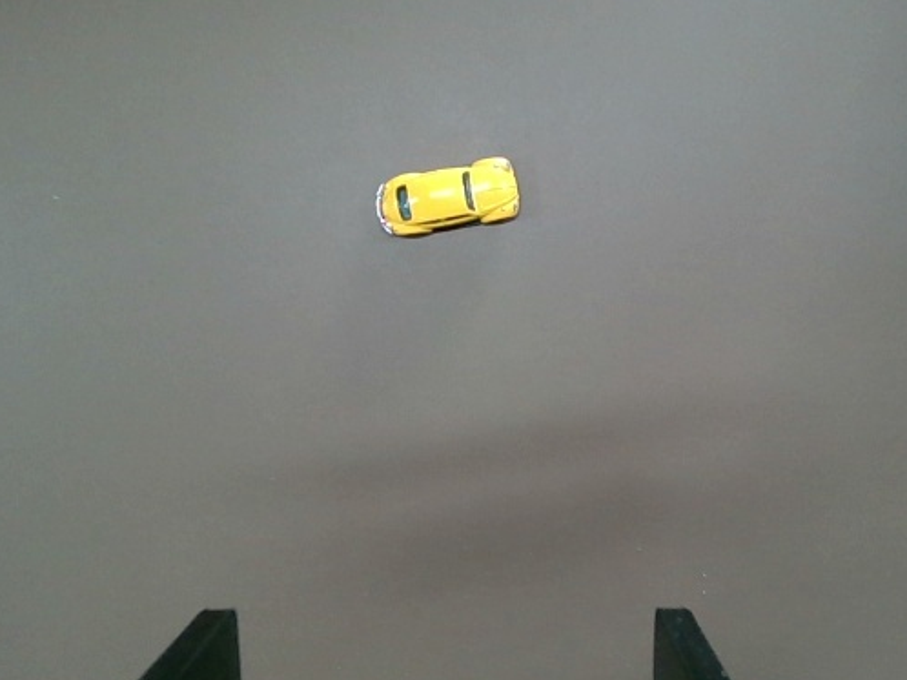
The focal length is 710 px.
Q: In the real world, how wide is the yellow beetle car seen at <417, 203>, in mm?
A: 42 mm.
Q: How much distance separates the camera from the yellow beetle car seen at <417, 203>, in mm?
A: 527 mm.
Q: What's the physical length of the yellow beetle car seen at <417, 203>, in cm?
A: 10.9 cm.
